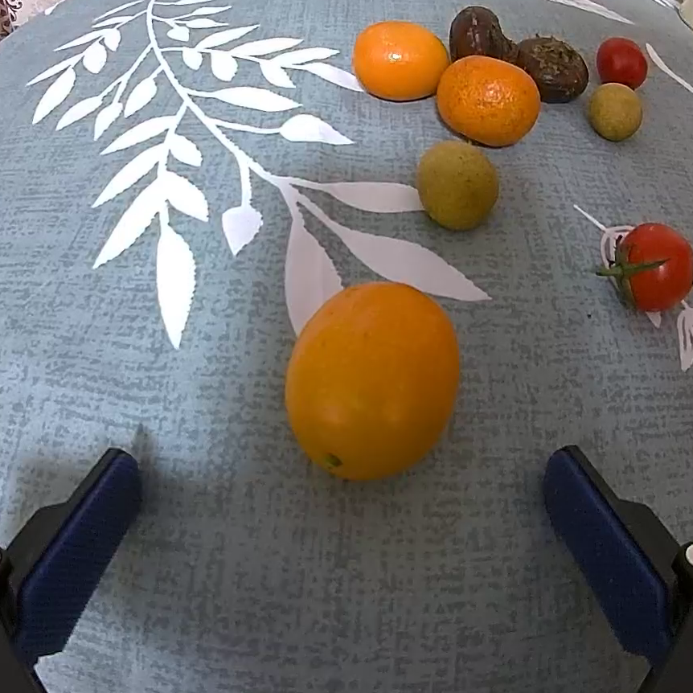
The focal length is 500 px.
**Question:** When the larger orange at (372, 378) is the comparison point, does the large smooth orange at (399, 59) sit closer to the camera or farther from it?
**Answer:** farther

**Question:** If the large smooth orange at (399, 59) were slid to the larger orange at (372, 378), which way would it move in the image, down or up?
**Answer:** down

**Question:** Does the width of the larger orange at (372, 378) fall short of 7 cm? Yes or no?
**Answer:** yes

